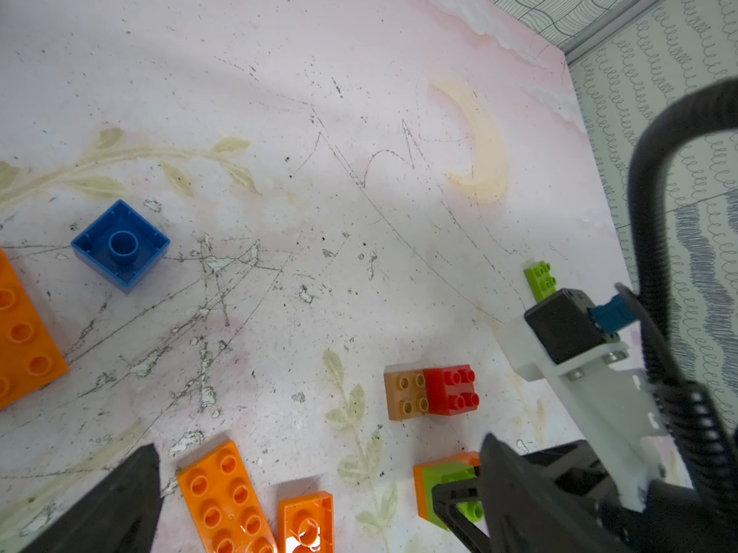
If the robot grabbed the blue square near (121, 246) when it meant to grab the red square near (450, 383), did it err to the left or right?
left

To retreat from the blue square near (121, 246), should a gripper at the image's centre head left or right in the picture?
right

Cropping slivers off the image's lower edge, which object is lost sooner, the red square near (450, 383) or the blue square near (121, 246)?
the red square

